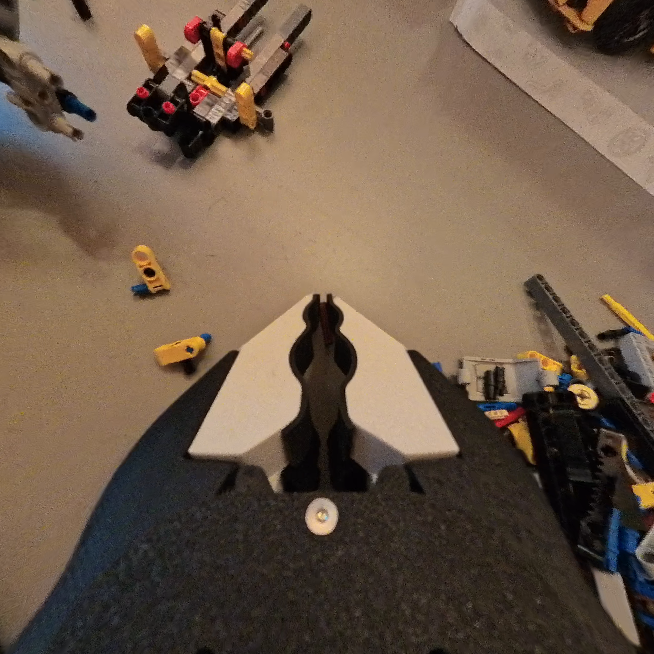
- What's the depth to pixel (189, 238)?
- ~15.5 centimeters.
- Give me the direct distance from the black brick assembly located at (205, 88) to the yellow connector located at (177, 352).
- ~17.0 centimeters.
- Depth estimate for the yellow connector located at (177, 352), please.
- ~12.8 centimeters.
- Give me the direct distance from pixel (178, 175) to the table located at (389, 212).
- ~13.1 centimeters.
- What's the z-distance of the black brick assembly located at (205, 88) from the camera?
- ~17.4 centimeters.
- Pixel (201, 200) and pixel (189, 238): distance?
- ~2.6 centimeters.
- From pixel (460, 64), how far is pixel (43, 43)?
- ~29.4 centimeters.
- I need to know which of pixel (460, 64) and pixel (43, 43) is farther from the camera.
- Pixel (460, 64).
